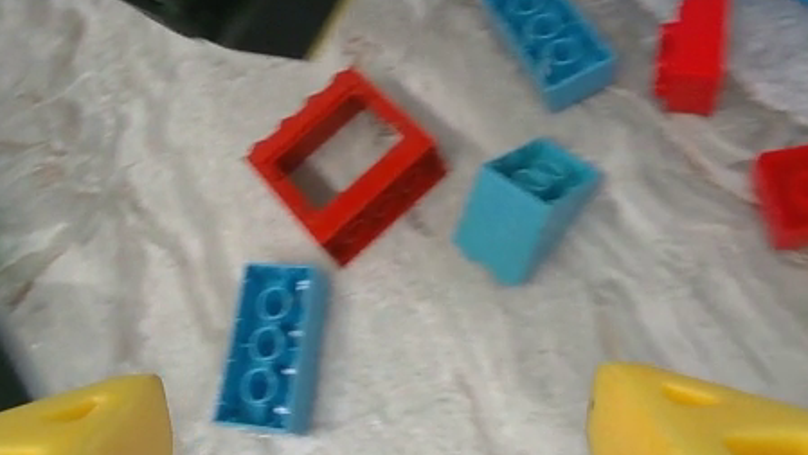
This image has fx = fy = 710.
Q1. Tell me if the blue brick located at 272,360 is wider than 3 in. Reply YES or NO.
A1. NO.

Q2. Need depth of the blue brick located at 272,360 from the camera.
A2. Depth: 11 in.

